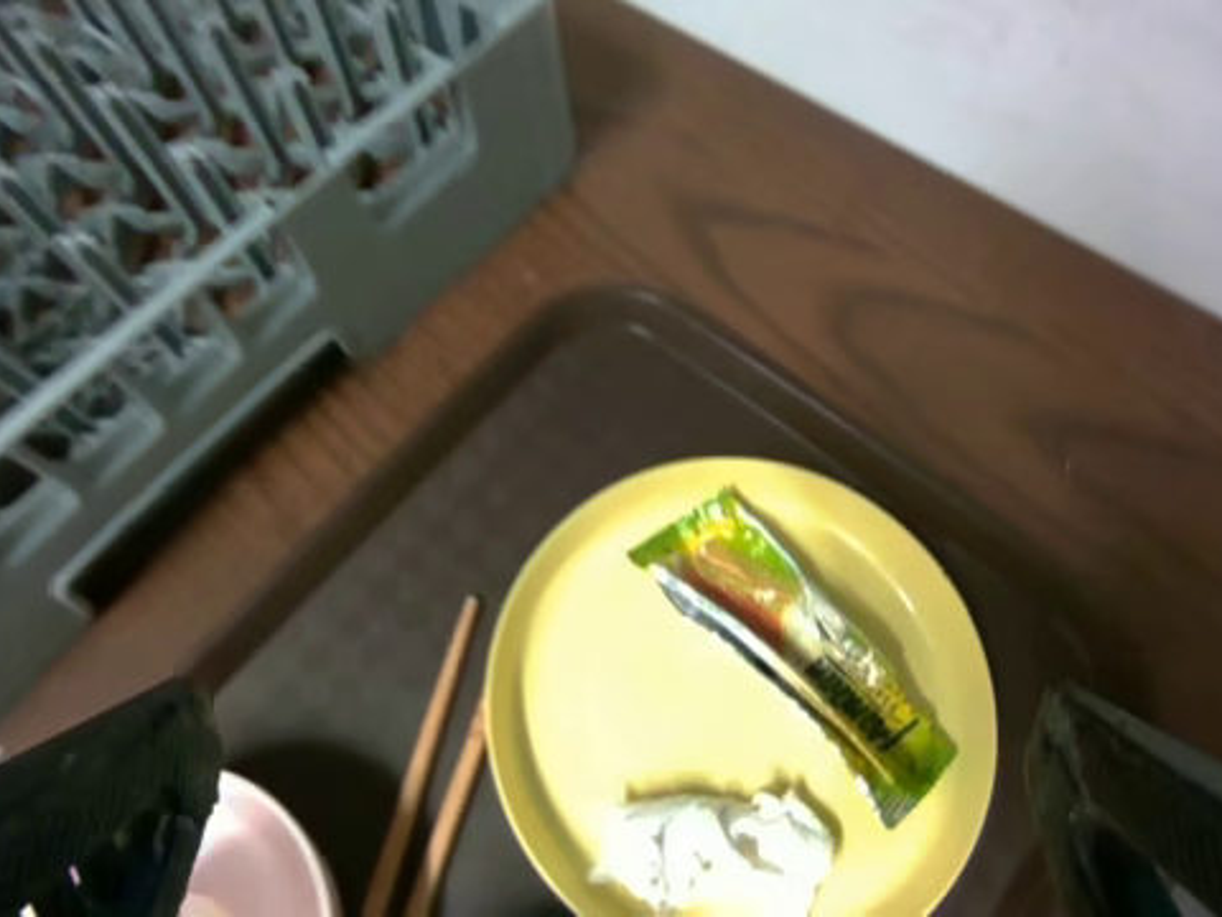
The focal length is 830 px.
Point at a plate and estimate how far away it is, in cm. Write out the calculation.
Pixel: (630, 709)
Edges: (487, 686), (991, 686)
Size in pixels = 991 − 487 = 504 px
True size ≈ 18.4 cm
Distance = focal length × true size ÷ size in pixels = 830 × 18.4 ÷ 504 = 30.3 cm
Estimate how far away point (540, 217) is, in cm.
42.0
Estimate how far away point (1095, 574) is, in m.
0.336
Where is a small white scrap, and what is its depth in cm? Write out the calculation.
Pixel: (698, 852)
Edges: (602, 854), (833, 854)
Size in pixels = 833 − 602 = 231 px
True size ≈ 8.0 cm
Distance = focal length × true size ÷ size in pixels = 830 × 8.0 ÷ 231 = 28.7 cm
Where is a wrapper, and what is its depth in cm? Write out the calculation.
Pixel: (731, 576)
Edges: (678, 521), (932, 785)
Size in pixels = √((932 − 678)² + (785 − 521)²) = 366 px
True size ≈ 13.3 cm
Distance = focal length × true size ÷ size in pixels = 830 × 13.3 ÷ 366 = 30.2 cm
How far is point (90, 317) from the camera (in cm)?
38.0
